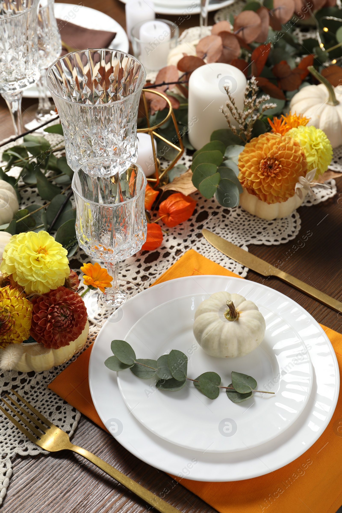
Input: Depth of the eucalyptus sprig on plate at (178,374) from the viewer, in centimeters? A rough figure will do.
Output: about 68 cm
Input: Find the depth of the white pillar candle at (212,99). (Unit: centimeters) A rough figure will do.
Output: about 89 cm
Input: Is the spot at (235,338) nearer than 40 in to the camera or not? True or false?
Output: true
